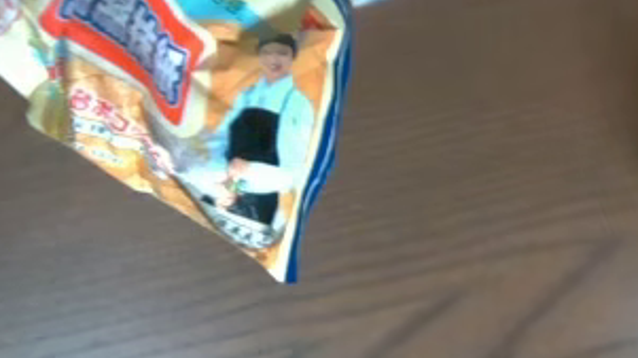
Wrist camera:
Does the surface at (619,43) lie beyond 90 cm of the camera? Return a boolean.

False

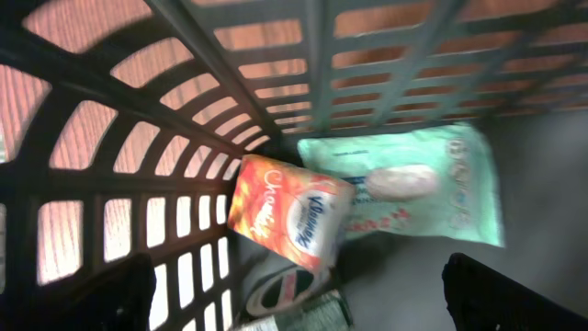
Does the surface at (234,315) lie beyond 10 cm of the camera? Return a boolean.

True

